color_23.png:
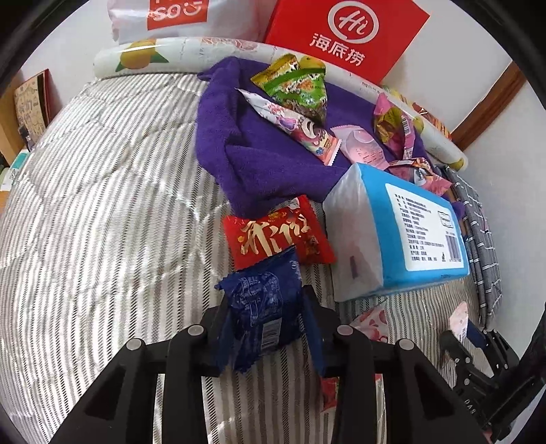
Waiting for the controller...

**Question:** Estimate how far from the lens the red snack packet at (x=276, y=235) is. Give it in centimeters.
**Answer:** 13.0

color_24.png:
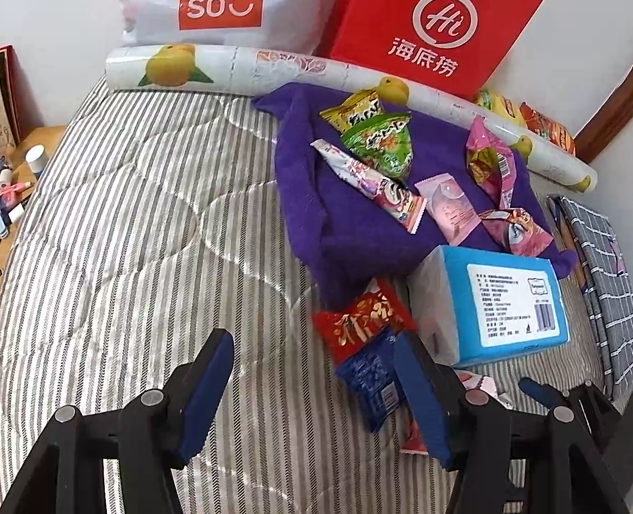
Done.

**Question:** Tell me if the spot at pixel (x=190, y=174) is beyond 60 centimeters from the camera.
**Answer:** No

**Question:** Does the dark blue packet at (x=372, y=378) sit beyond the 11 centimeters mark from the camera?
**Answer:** Yes

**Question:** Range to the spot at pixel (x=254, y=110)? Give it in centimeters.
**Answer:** 32.3

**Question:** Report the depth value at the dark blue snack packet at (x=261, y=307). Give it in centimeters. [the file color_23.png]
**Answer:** 9.8

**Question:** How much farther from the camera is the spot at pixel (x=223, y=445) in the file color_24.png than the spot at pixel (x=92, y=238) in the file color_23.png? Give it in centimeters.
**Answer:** 6.0

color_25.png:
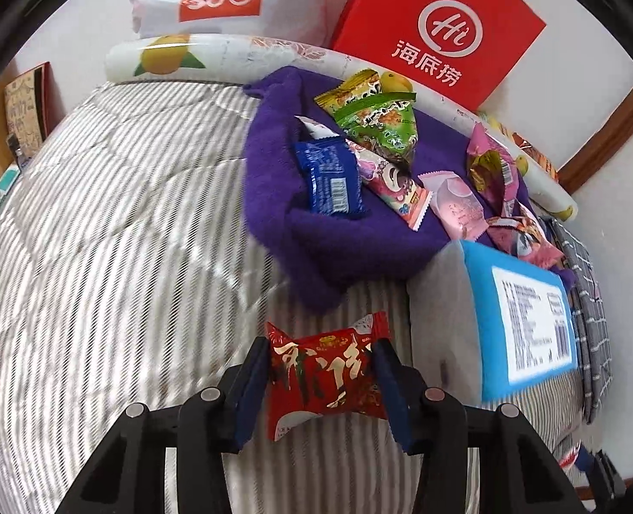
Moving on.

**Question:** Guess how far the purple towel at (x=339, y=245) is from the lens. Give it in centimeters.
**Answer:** 12.6

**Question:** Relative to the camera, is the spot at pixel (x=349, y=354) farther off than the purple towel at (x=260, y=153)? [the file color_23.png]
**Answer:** No

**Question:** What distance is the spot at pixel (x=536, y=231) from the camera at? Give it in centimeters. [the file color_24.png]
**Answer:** 28.5

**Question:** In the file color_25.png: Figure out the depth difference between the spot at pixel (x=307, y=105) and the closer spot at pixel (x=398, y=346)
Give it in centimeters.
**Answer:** 7.5

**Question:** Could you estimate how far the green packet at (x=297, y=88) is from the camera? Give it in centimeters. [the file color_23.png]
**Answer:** 16.7

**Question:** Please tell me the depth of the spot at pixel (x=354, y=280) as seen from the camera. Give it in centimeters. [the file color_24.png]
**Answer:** 23.4

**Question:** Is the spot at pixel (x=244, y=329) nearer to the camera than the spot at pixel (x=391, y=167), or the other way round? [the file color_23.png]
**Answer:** spot at pixel (x=244, y=329)

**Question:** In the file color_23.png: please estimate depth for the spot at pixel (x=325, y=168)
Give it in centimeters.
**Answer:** 14.9

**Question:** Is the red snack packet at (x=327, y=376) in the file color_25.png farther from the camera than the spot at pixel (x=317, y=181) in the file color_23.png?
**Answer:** No

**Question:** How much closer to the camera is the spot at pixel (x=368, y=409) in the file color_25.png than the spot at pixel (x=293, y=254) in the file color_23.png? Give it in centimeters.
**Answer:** 2.2

